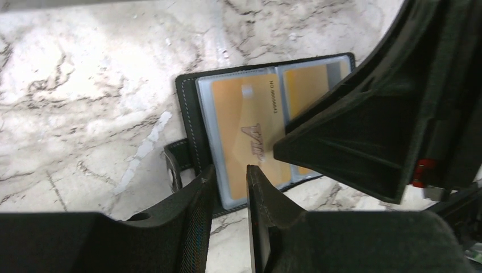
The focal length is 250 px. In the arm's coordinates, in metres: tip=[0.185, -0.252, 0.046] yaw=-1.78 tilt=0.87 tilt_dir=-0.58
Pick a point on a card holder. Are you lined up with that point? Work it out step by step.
Card holder: pixel (190, 152)
Where the gripper would land if lowered vertically: (213, 160)
Offset right in the image ≈ -0.018 m
Offset up in the image ≈ 0.008 m
Image right, in the arm's axes = (cos(yaw), sin(yaw)) = (cos(-1.78), sin(-1.78)) = (-0.208, -0.978)
Image up, in the arm's axes = (-sin(yaw), cos(yaw)) = (0.978, -0.208)
Move = offset right × image right + offset up × image up = -0.018 × (-0.208, -0.978) + 0.008 × (0.978, -0.208) = (0.012, 0.016) m
Target = tip + move = (0.185, -0.252) + (0.012, 0.016) = (0.197, -0.236) m
Length of the move = √(0.012² + 0.016²) = 0.02000 m
Lined up (within 0.02 m)? 0.02000 ≥ 0.02, so no
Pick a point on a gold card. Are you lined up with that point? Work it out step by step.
Gold card: pixel (246, 96)
Where the gripper would land if lowered vertically: (213, 160)
Offset right in the image ≈ 0.023 m
Offset up in the image ≈ 0.047 m
Image right, in the arm's axes = (cos(yaw), sin(yaw)) = (cos(-1.78), sin(-1.78)) = (-0.208, -0.978)
Image up, in the arm's axes = (-sin(yaw), cos(yaw)) = (0.978, -0.208)
Move = offset right × image right + offset up × image up = 0.023 × (-0.208, -0.978) + 0.047 × (0.978, -0.208) = (0.041, -0.032) m
Target = tip + move = (0.185, -0.252) + (0.041, -0.032) = (0.226, -0.284) m
Length of the move = √(0.041² + (-0.032)²) = 0.052 m
Lined up (within 0.02 m)? 0.052 ≥ 0.02, so no
